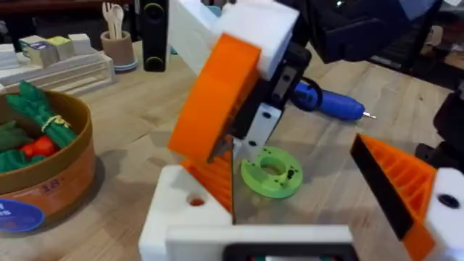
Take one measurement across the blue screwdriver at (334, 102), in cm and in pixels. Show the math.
Actual size ≈ 4.6 cm
Endpoints: (331, 116), (337, 94)
Apparent size = sqrt((337 - 331)^2 + (116 - 94)^2) = 23 px
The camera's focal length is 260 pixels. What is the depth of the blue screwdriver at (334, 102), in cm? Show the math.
Distance from the camera = focal length * actual size / apparent size = 260 * 4.6 / 23 = 52.0 cm
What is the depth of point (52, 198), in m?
0.260
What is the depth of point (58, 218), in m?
0.284
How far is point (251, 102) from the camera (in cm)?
18.7
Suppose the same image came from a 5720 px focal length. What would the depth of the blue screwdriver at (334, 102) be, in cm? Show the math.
Distance from the camera = focal length * actual size / apparent size = 5720 * 4.6 / 23 = 1144.0 cm
